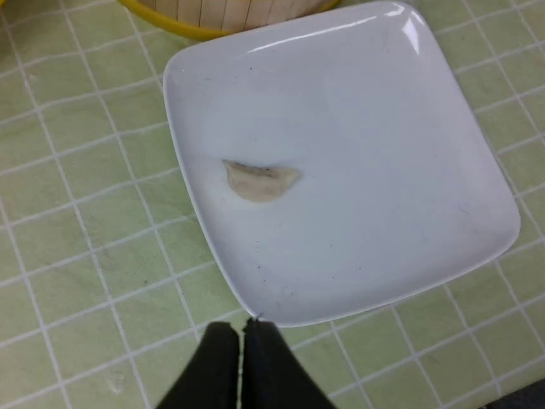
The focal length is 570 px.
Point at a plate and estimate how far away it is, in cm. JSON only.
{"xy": [380, 175], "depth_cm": 44.4}
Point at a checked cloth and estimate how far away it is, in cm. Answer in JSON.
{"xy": [11, 240], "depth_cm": 40.4}
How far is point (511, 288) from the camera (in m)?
0.438
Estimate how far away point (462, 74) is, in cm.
49.0
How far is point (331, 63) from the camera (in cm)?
46.8
